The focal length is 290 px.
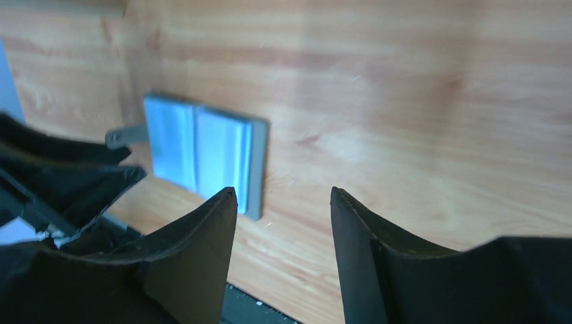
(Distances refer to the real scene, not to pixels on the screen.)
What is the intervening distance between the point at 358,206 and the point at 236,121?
0.169 metres

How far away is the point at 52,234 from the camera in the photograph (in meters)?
0.258

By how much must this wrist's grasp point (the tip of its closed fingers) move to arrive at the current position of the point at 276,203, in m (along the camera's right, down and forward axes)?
(-0.001, 0.023, 0.128)

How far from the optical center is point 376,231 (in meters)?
0.088

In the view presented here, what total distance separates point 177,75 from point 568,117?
30.2cm

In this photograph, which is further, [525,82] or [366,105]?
[366,105]

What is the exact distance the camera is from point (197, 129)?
285 millimetres

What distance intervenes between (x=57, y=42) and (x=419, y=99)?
0.472 m

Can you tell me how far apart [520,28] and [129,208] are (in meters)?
0.475

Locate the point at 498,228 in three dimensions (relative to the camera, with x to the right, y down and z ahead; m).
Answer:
(0.138, 0.044, 0.184)

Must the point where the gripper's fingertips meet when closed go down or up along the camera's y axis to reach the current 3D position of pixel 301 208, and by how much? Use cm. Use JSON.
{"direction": "down", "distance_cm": 2.6}

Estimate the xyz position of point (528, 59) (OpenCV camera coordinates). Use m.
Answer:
(0.131, -0.054, 0.153)

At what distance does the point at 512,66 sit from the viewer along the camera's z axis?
15.7 cm

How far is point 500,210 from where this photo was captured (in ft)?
0.593

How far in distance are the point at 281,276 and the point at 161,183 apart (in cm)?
19.0

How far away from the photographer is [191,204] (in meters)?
0.347

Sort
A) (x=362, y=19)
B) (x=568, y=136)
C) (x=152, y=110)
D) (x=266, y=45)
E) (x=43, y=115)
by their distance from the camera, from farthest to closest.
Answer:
(x=43, y=115) > (x=152, y=110) > (x=266, y=45) > (x=362, y=19) > (x=568, y=136)

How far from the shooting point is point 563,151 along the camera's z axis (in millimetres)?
157

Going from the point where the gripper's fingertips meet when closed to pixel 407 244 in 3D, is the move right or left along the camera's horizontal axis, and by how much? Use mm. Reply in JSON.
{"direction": "right", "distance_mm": 39}

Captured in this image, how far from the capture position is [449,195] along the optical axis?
0.635 feet

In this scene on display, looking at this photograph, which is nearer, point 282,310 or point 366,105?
point 366,105

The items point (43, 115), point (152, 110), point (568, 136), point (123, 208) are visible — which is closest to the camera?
point (568, 136)

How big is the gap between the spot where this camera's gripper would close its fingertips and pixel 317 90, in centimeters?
10.6

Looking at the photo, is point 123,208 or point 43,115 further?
point 43,115

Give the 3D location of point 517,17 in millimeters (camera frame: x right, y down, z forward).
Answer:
(123, -75, 150)

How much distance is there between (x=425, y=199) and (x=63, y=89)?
505mm

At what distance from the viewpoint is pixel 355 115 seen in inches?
8.32
